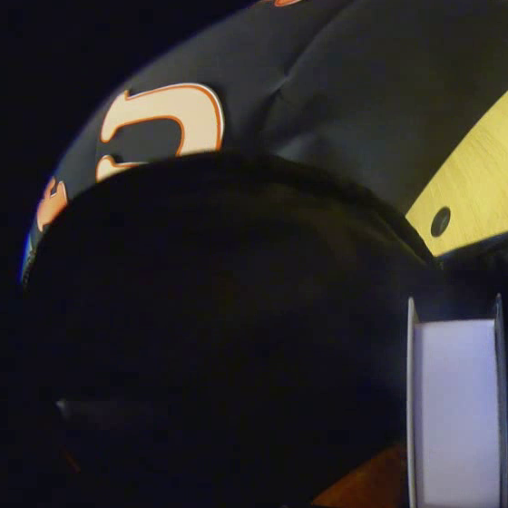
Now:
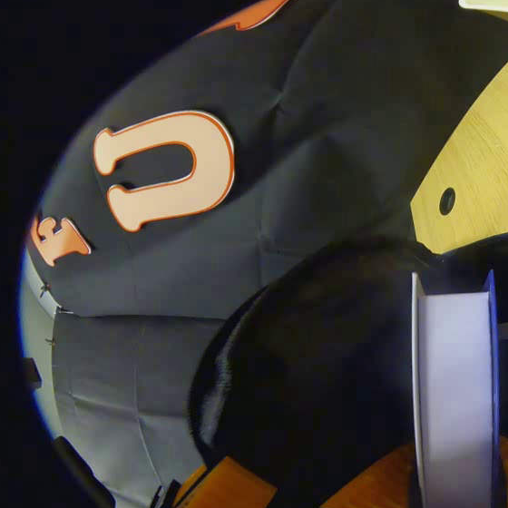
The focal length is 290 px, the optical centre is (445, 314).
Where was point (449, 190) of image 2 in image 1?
[444, 210]
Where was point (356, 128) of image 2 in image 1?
[354, 129]
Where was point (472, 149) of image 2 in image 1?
[474, 165]
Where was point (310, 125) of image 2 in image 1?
[306, 118]
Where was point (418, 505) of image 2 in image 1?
on the gripper
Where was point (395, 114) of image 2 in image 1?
[397, 120]
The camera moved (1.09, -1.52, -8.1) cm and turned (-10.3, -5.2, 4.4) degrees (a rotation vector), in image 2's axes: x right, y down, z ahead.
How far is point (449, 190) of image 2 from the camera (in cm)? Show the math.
Match in image 1: (444, 210)
Lens distortion: too large to triangulate
Estimated depth ≈ 49.2 cm
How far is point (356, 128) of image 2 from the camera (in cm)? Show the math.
Match in image 1: (354, 129)
Lens distortion: too large to triangulate
Estimated depth ≈ 37.4 cm
